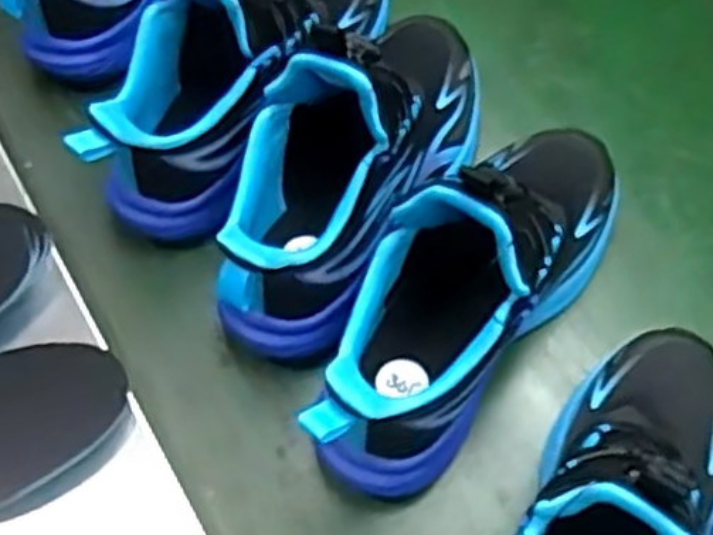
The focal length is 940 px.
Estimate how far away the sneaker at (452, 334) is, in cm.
48.6
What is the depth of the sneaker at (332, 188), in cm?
52.2
